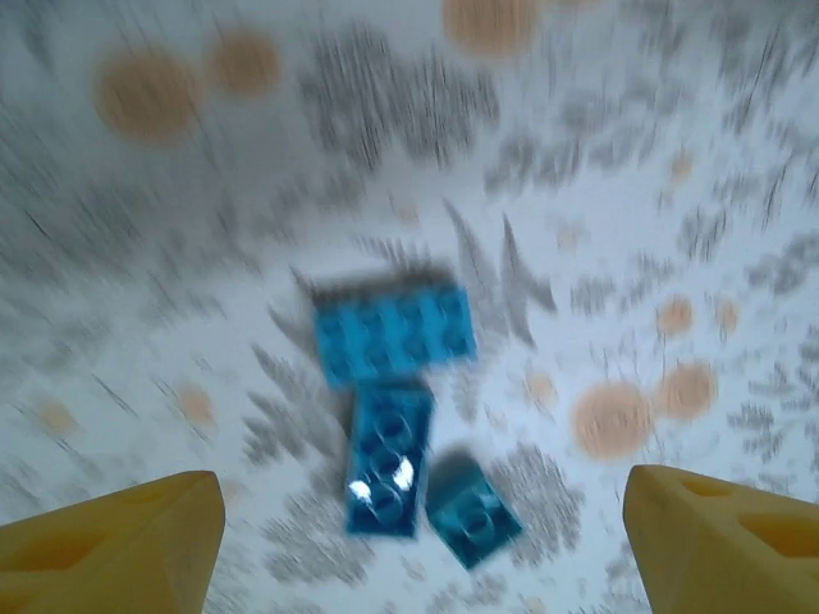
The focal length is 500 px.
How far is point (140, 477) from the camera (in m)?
0.218
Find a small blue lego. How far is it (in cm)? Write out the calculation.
Location: (390, 429)
Endpoints: (380, 534), (395, 388)
Span in the image = √((395 - 380)² + (534 - 388)²) = 147 px
Actual span ≈ 6.3 cm
Distance from the camera = focal length · actual span / span in the image = 500 · 6.3 / 147 = 21.4 cm
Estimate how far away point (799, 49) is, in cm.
22.8
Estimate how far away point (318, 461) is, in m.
0.226
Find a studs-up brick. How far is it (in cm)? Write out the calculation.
Location: (381, 338)
Endpoints: (319, 349), (469, 322)
Span in the image = √((469 - 319)² + (349 - 322)²) = 152 px
Actual span ≈ 6.2 cm
Distance from the camera = focal length · actual span / span in the image = 500 · 6.2 / 152 = 20.4 cm
